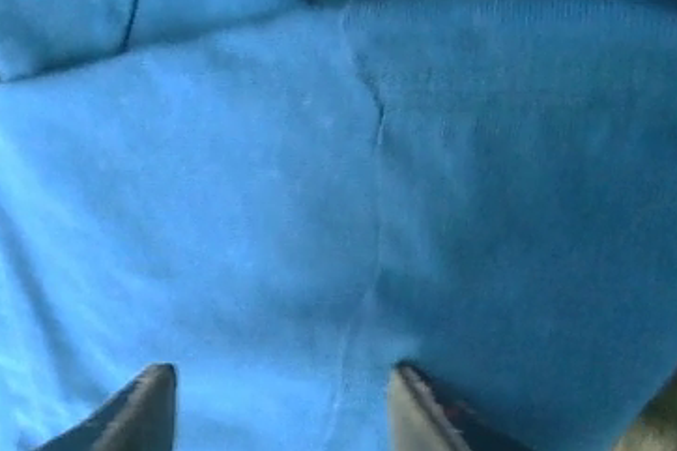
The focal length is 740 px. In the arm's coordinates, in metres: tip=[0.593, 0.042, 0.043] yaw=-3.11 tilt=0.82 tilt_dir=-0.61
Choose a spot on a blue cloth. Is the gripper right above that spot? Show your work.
Blue cloth: pixel (330, 101)
Going straight down, the gripper lands at: (329, 345)
Offset right in the image ≈ 0.001 m
Offset up in the image ≈ 0.053 m
Image right, in the arm's axes = (cos(yaw), sin(yaw)) = (cos(-3.11), sin(-3.11)) = (-1.000, -0.032)
Image up, in the arm's axes = (-sin(yaw), cos(yaw)) = (0.032, -1.000)
Move = offset right × image right + offset up × image up = 0.001 × (-1.000, -0.032) + 0.053 × (0.032, -1.000) = (0.001, -0.053) m
Goal = tip + move = (0.593, 0.042) + (0.001, -0.053) = (0.594, -0.011) m
Length of the move = √(0.001² + (-0.053)²) = 0.053 m
Lined up (within 0.02 m)? 0.053 ≥ 0.02, so no
